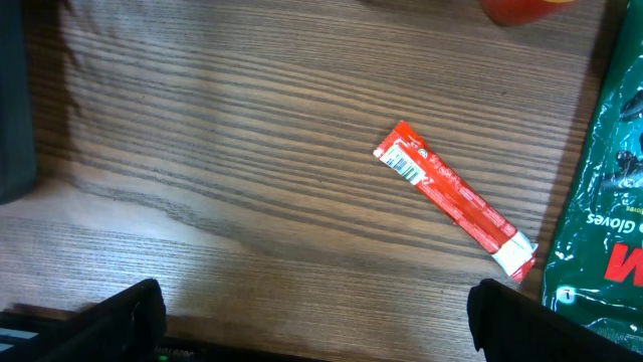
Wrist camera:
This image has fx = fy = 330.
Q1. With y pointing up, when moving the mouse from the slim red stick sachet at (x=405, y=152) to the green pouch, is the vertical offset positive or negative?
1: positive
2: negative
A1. 2

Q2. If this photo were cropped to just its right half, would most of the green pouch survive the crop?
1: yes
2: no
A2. 1

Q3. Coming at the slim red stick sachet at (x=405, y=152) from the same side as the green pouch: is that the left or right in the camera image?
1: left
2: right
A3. 2

